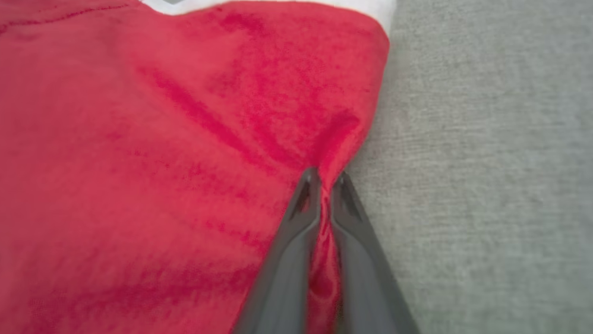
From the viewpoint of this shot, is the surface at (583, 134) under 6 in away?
Yes.
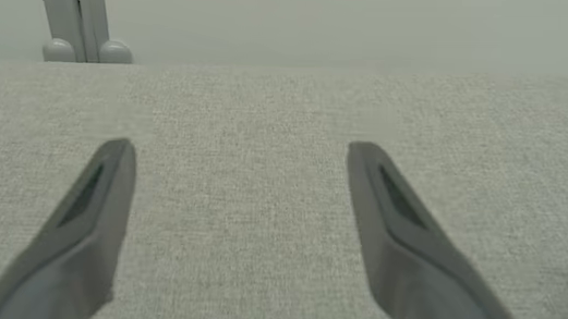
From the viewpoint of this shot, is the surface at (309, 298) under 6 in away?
No.
